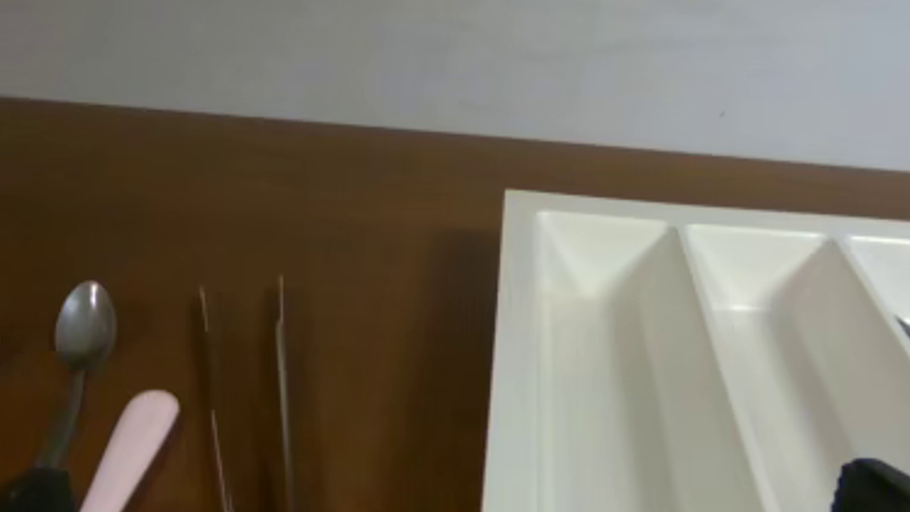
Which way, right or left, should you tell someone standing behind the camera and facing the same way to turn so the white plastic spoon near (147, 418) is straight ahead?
left

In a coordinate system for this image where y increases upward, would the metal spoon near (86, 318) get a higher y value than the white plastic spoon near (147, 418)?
yes

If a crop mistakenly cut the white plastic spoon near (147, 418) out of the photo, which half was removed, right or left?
left

